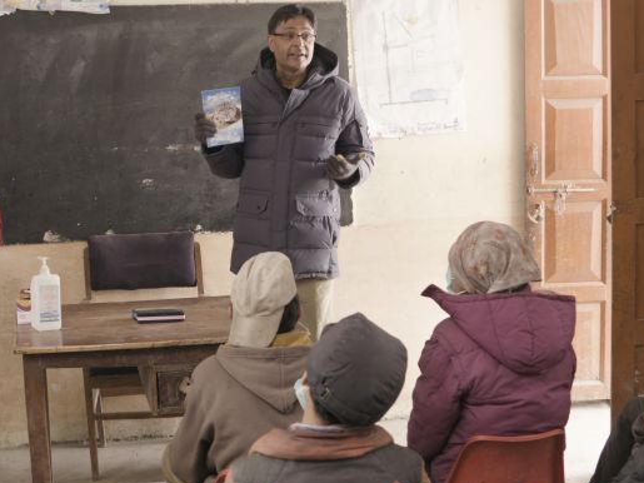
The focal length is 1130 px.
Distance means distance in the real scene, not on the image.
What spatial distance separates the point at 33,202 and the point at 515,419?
9.79 ft

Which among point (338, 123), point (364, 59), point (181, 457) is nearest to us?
point (181, 457)

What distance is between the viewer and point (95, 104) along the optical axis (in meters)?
5.22

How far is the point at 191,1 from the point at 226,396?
2.93 m

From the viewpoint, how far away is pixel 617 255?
4773mm

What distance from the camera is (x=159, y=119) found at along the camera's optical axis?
5.26 metres

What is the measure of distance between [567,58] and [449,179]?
0.81 m

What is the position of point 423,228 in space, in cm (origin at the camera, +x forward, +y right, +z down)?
(555, 49, -6)

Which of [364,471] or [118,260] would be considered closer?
[364,471]

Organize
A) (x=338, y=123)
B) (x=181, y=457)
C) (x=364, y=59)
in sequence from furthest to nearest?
(x=364, y=59) → (x=338, y=123) → (x=181, y=457)

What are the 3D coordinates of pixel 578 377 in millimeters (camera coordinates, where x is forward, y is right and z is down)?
(5732, 1275, 676)

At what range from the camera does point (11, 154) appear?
5165mm

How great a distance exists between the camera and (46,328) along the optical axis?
3948 millimetres

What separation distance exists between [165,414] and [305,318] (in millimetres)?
675

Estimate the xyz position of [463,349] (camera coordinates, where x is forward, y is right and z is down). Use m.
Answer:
(2.99, 0.37, 0.28)

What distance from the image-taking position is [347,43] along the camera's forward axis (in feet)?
17.7

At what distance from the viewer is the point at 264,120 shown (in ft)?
14.4

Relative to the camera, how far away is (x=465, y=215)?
18.4 ft

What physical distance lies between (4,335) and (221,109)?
1791 millimetres

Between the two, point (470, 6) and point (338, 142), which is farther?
point (470, 6)

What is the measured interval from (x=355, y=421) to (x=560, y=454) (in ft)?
3.42

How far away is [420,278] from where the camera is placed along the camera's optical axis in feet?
18.3

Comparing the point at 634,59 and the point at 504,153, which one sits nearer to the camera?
the point at 634,59
